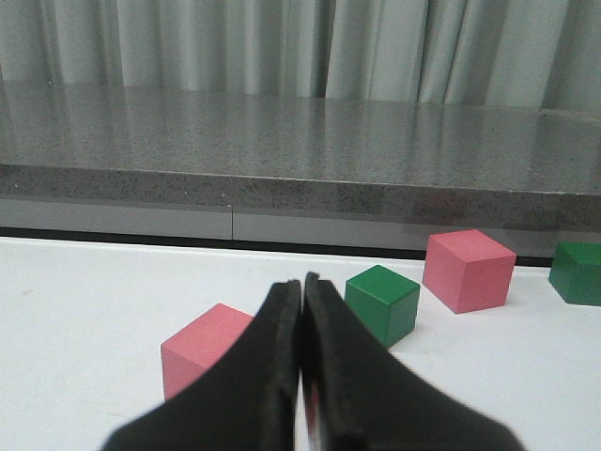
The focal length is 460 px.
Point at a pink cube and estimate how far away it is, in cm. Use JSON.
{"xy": [468, 270], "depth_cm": 44.2}
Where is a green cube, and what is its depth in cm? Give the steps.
Position in the image: (380, 296)
Opposite edges: (363, 271), (412, 329)
Apparent span = √((412 - 363)² + (329 - 271)²) = 76 px
True span ≈ 6.8 cm
Depth = focal length × true span / apparent span = 460 × 6.8 / 76 = 41.2 cm
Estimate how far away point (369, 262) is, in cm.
55.1
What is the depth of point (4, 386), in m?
0.352
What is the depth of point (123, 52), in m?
1.098
